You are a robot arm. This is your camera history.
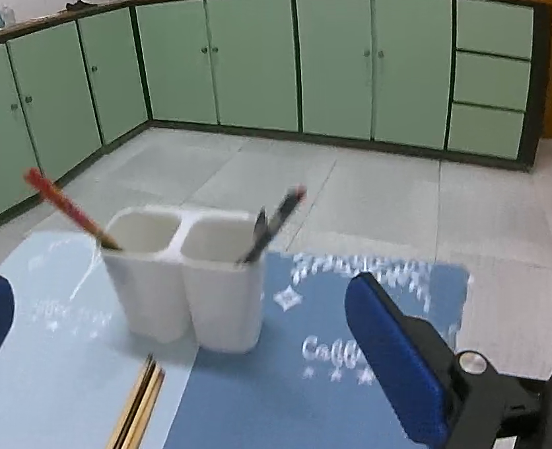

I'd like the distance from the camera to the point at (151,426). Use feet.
Roughly 1.0 ft
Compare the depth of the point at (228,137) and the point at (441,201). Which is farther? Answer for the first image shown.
The point at (228,137)
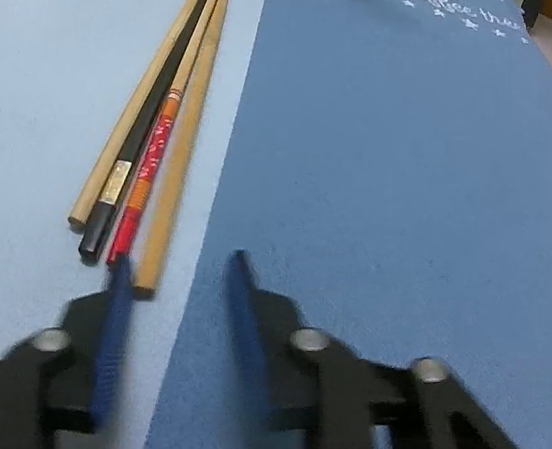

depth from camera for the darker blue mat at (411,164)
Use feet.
Roughly 0.6 ft
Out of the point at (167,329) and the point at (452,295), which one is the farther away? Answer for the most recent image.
The point at (452,295)
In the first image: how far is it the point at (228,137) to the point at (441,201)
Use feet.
Roughly 3.8 ft
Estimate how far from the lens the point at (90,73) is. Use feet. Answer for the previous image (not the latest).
Roughly 5.7 ft
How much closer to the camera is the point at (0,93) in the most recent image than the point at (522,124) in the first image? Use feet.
4.6 ft
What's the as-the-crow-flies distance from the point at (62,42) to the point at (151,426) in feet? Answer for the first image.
Roughly 5.8 ft
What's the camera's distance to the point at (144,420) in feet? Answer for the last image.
Roughly 0.3 ft
